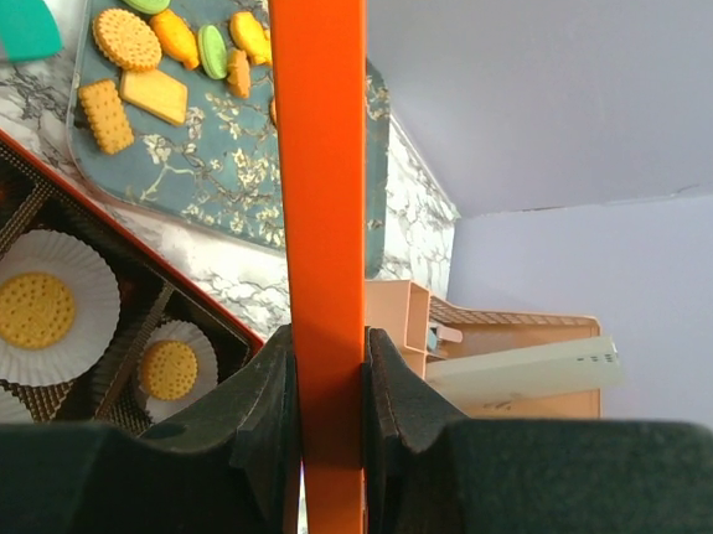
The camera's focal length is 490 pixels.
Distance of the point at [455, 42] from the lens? 64.1 cm.
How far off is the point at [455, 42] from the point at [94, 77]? 46.0 cm.
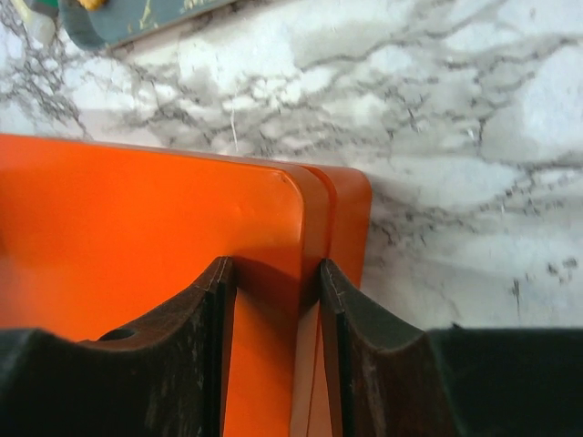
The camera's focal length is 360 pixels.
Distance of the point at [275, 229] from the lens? 12.8 cm.
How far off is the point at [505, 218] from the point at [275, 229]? 10.7 cm.
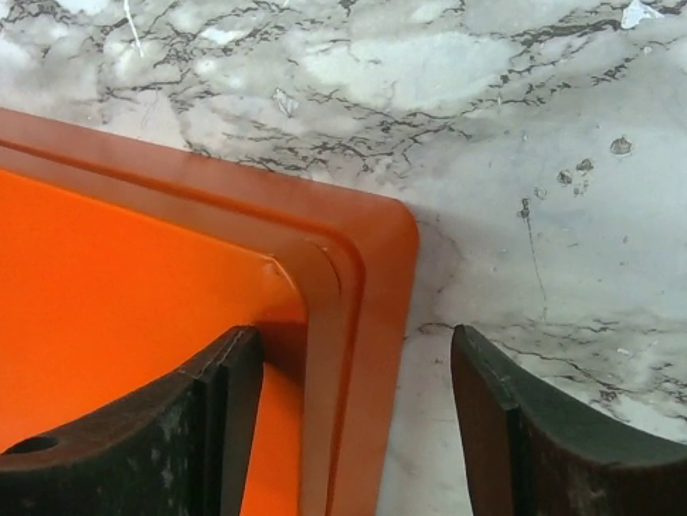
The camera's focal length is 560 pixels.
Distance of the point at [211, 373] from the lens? 11.0 cm.
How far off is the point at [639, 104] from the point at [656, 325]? 7.1 cm.
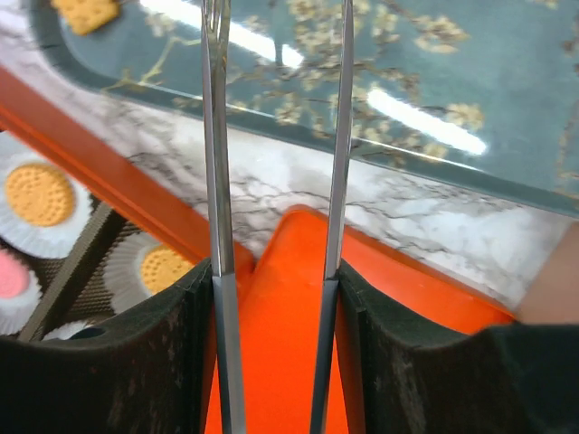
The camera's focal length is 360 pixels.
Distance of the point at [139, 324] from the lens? 8.2 cm.
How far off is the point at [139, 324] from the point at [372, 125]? 20.2 cm.
